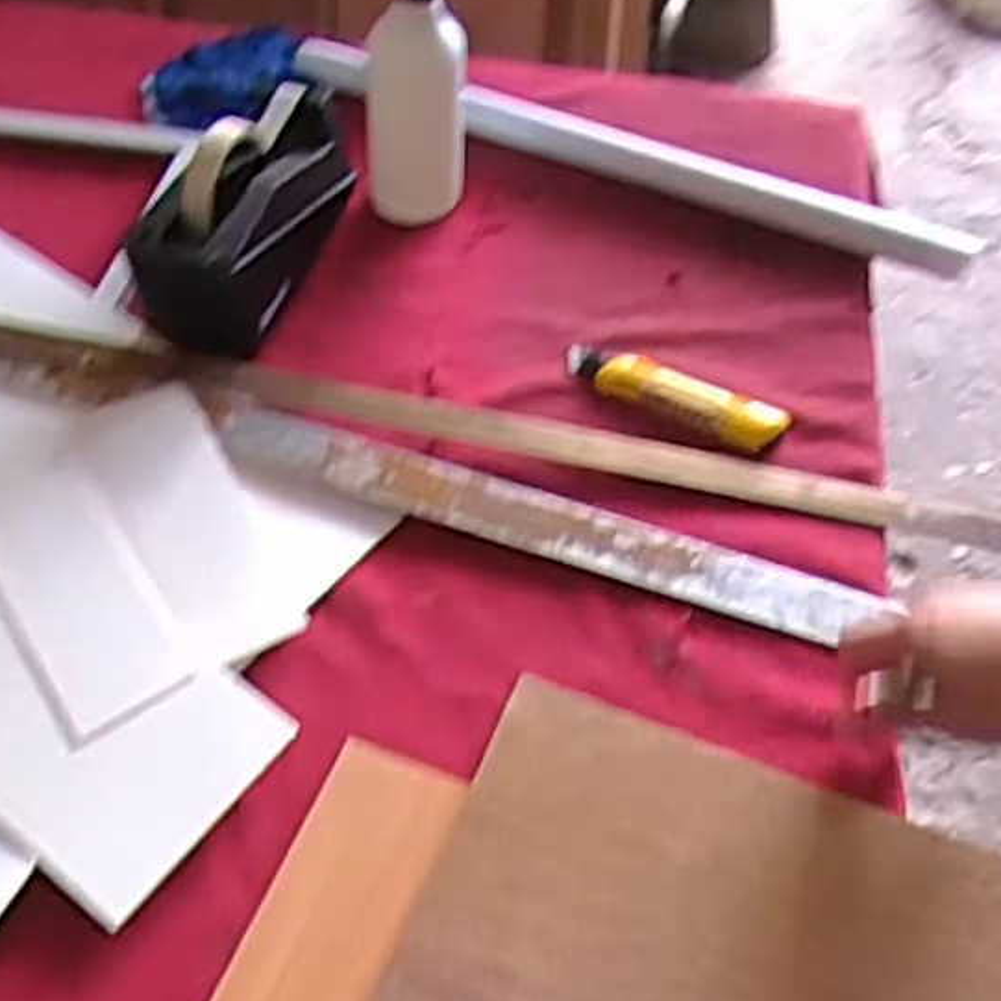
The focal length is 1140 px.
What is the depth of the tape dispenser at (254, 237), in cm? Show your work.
Edges: (323, 89), (162, 338)
Real size ≈ 20.7 cm
Size in pixels = √((323 − 162)² + (338 − 89)²) = 297 px
Depth = focal length × real size ÷ size in pixels = 1140 × 20.7 ÷ 297 = 79.5 cm
